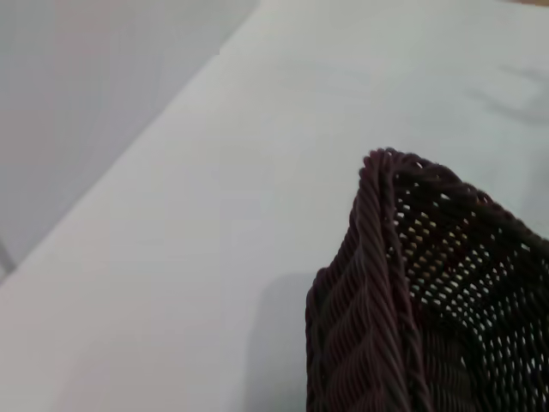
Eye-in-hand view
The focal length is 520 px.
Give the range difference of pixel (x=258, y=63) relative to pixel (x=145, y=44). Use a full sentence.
In this image, pixel (x=258, y=63) is behind pixel (x=145, y=44) by roughly 0.116 m.
